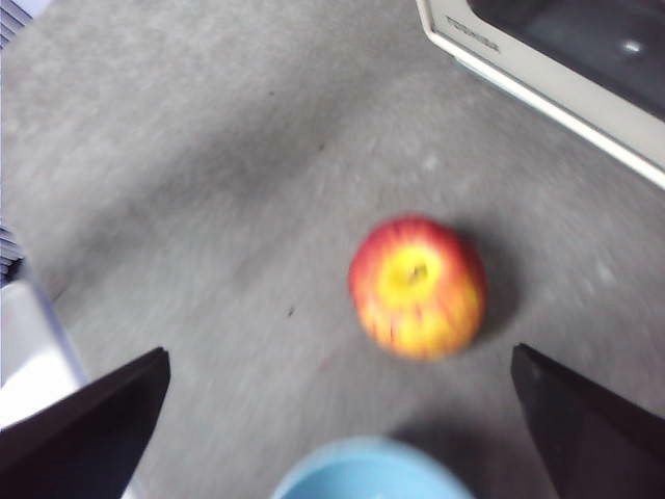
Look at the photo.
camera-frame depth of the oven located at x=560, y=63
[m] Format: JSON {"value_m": 0.235}
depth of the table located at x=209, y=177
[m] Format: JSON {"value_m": 0.378}
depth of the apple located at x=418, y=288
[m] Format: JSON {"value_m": 0.229}
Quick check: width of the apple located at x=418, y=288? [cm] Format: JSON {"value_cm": 7.2}
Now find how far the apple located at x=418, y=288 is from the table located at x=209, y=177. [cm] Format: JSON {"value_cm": 22.1}
